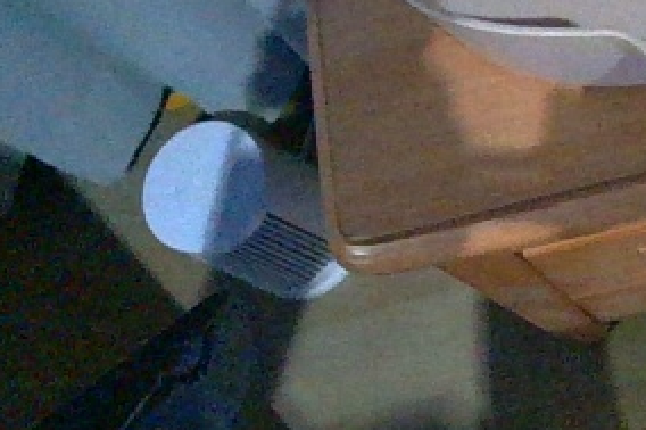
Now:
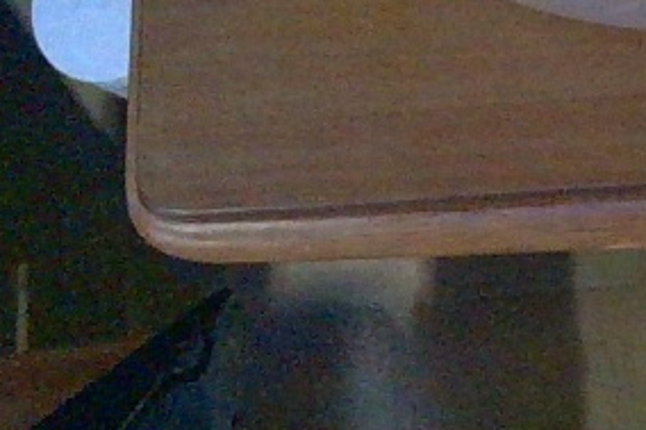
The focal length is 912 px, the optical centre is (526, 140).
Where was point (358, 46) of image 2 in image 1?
[462, 124]
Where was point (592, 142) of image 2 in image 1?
[608, 154]
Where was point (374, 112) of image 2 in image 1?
[477, 160]
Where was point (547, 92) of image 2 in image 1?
[577, 131]
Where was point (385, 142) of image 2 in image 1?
[486, 175]
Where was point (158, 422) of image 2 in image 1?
on the gripper
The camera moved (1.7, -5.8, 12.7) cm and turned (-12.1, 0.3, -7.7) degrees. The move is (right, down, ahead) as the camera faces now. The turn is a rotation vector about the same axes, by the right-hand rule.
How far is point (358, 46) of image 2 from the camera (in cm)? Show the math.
Same point in image 1: (462, 124)
Lens distortion: small
Corrected for the turn = (462, 124) rotated by (12.1, -0.3, 7.7) degrees = (471, -81)
Shift in y = -81 − 46 = -127 px
Pixels from centre = -81 − 140 = -221 px
Depth = (focal length × move down − pixels from centre × move ahead) / shift = (912 × (-5.8) − (-221) × 12.7) / (-127) = (-5289.6 − (-2806.7)) / (-127) = -2482.9 / (-127) = 19.6 cm
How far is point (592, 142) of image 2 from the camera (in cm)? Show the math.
Same point in image 1: (608, 154)
Lens distortion: small
Corrected for the turn = (608, 154) rotated by (12.1, -0.3, 7.7) degrees = (615, -29)
Shift in y = -29 − 142 = -171 px
Pixels from centre = -29 − 140 = -169 px
Depth = (focal length × move down − pixels from centre × move ahead) / shift = (912 × (-5.8) − (-169) × 12.7) / (-171) = (-5289.6 − (-2146.3)) / (-171) = -3143.3 / (-171) = 18.4 cm
